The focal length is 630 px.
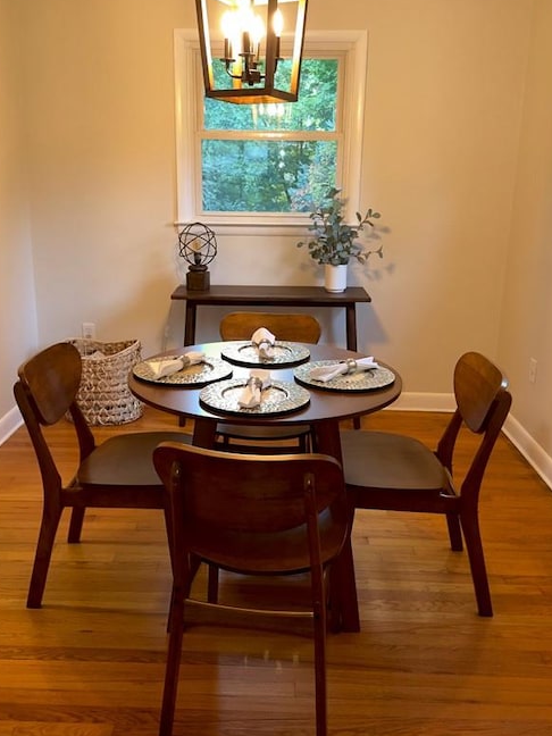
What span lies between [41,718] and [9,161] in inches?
106

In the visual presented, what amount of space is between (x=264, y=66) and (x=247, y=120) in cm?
189

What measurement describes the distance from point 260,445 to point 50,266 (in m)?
1.77

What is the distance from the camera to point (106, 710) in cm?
170

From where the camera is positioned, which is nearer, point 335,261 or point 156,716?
point 156,716

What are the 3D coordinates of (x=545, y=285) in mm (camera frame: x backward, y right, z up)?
(-3056, 1311, 402)

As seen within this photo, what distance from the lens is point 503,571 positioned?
2307 mm

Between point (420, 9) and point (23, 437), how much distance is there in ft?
10.1

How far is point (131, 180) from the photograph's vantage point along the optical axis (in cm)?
352

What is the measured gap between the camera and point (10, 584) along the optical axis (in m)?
2.18

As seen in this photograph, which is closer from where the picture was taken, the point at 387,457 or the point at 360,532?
the point at 387,457

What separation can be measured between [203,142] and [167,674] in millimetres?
2831

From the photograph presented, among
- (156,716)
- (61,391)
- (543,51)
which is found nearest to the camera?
(156,716)

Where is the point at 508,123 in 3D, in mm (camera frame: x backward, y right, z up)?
(-3386, 1265, 1335)

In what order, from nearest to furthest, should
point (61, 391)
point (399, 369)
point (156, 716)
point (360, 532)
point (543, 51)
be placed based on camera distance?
point (156, 716) < point (61, 391) < point (360, 532) < point (543, 51) < point (399, 369)

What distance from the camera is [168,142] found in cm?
346

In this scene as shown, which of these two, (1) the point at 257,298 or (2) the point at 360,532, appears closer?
(2) the point at 360,532

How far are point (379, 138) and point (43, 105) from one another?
1862mm

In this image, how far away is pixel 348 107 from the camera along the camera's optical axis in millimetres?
3442

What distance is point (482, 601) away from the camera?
2.06 m

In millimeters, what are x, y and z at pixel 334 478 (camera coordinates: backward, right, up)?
(-1406, 129, -243)

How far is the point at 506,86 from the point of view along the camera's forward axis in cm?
334

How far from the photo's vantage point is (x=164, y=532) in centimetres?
250
